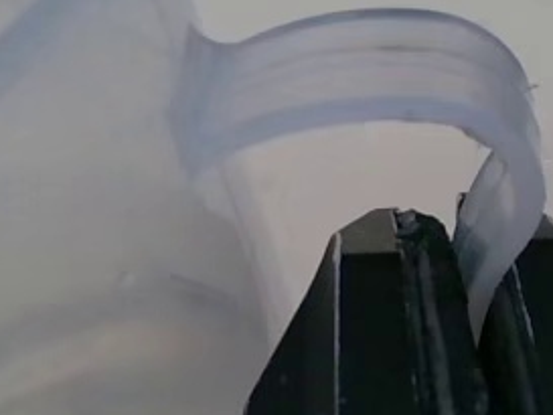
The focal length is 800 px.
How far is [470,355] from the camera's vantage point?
0.06 metres

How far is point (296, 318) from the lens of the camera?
0.07 meters

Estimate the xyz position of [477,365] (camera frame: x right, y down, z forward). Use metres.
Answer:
(0.015, 0.012, 0.060)

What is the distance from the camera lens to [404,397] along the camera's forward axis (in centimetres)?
5.6

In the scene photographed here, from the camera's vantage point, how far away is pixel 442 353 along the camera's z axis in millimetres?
60

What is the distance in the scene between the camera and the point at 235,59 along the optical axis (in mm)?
73

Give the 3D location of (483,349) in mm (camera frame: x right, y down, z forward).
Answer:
(17, 12, 64)

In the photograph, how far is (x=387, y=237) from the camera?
0.07m

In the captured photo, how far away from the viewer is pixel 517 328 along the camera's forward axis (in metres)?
0.06

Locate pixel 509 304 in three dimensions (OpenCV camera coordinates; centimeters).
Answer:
(1.9, 0.8, 6.3)

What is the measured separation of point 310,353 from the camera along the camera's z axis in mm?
62

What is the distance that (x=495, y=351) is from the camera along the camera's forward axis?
62 mm
